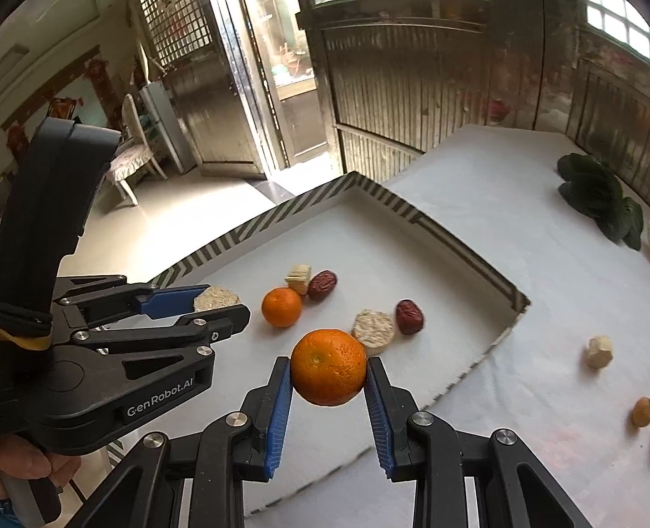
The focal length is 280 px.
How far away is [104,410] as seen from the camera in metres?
0.055

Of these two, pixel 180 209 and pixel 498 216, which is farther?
pixel 180 209

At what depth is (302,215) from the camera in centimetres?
29.4

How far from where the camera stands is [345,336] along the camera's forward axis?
113 mm

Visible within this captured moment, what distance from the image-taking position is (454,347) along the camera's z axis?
18.4 cm

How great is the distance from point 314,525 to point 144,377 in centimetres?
14.3

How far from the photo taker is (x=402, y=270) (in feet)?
0.780

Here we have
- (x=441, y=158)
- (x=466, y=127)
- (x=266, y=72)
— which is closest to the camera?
(x=441, y=158)

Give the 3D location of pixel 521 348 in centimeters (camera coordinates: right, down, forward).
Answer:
(15.5, 6.2, 17.4)

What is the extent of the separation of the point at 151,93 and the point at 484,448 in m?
2.750

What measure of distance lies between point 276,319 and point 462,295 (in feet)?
0.497

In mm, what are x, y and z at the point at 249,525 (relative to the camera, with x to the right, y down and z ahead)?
(-51, 171, 119)

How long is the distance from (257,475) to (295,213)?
0.254 metres

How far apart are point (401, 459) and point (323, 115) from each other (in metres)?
1.207

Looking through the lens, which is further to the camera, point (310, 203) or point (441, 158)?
point (441, 158)

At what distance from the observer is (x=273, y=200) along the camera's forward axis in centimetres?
175.7

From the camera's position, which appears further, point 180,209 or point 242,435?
point 180,209

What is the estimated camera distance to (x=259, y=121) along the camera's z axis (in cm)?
164.4

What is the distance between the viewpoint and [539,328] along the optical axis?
0.180 metres

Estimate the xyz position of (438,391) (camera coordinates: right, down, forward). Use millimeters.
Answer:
(78, 85, 165)

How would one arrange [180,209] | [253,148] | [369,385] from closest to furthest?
[369,385], [253,148], [180,209]

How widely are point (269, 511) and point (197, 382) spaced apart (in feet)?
0.384

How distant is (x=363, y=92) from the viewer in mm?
818
